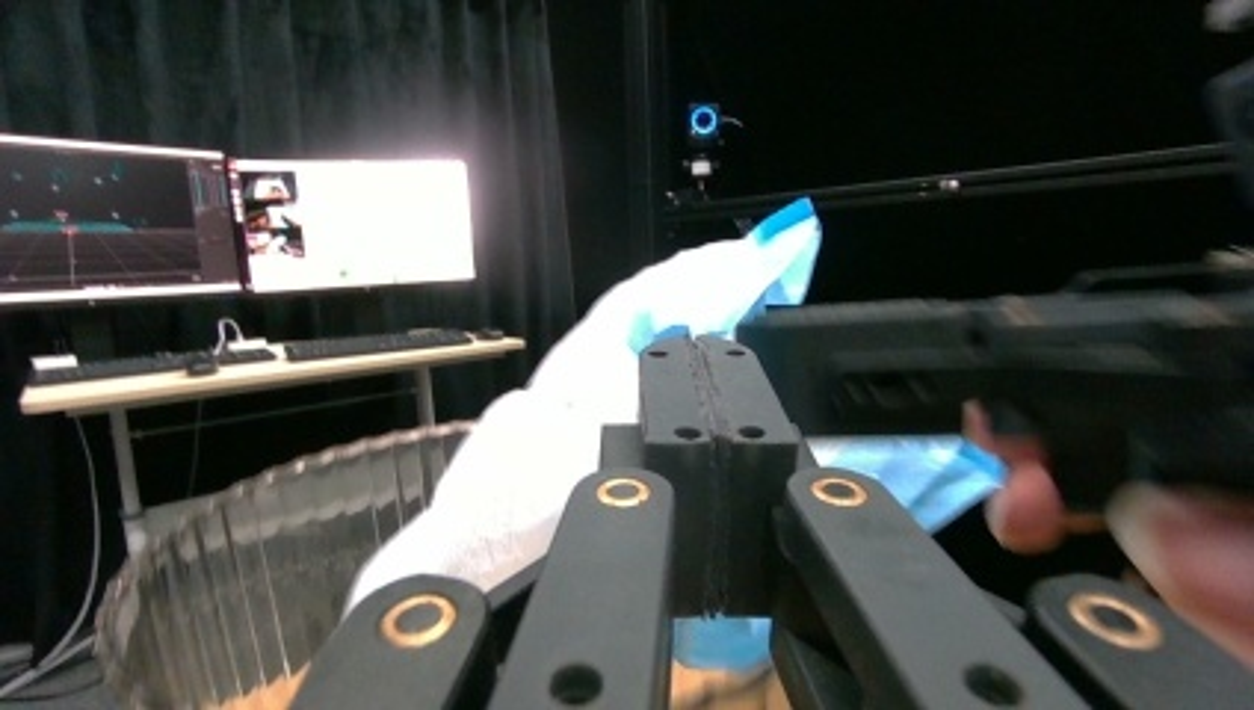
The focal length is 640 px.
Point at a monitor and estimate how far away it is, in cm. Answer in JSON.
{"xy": [116, 208], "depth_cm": 142.3}
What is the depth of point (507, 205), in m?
2.275
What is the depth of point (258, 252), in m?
1.619
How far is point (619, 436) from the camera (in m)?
0.090
